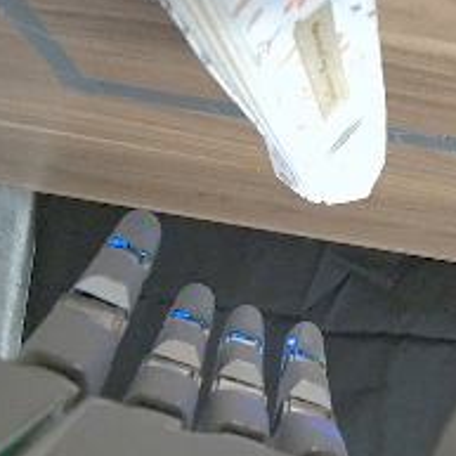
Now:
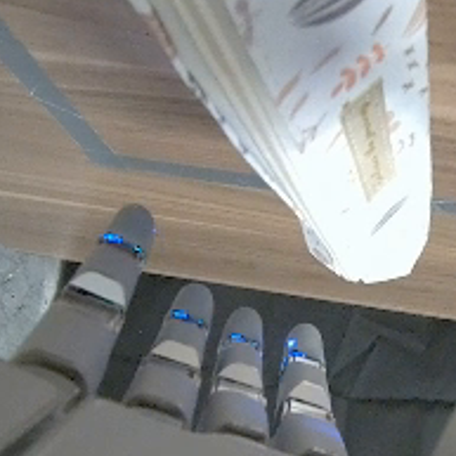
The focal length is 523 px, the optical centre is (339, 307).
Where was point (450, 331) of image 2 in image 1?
[418, 268]
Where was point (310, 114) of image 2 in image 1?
[265, 28]
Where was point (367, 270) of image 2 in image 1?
[328, 192]
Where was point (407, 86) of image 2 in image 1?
[355, 8]
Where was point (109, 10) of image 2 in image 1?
out of view
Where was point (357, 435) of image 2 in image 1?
[328, 367]
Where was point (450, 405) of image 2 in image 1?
[416, 338]
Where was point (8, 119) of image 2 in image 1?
out of view
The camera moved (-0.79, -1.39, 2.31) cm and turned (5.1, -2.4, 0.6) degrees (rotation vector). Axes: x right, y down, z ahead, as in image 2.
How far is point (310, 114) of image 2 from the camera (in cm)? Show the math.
In image 1: (265, 28)
Lens distortion: small, but non-square pixels can throw off triangulation
Estimated depth ≈ 12.6 cm
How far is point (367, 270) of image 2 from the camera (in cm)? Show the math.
In image 1: (328, 192)
Lens distortion: small, but non-square pixels can throw off triangulation
Estimated depth ≈ 23.2 cm
